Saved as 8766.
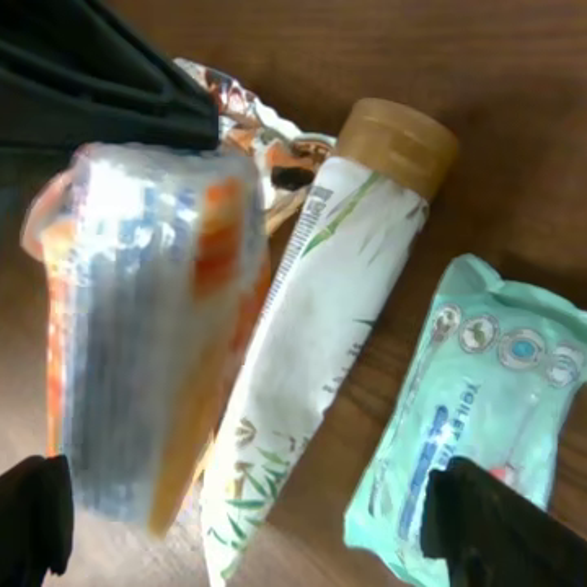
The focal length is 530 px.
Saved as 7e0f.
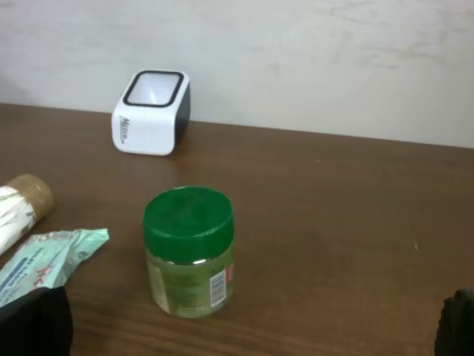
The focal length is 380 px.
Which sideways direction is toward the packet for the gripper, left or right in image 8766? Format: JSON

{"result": "left"}

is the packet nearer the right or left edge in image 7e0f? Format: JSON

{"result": "left"}

